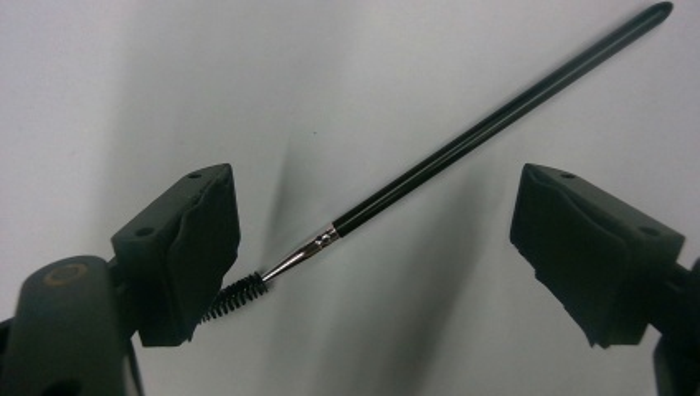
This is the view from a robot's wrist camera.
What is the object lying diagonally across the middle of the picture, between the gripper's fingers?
A spoolie brush

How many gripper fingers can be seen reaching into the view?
Two

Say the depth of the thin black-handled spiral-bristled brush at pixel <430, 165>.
11.4 centimetres

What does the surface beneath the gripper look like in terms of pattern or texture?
It is a plain, smooth, pale grey-white surface with soft shadows.

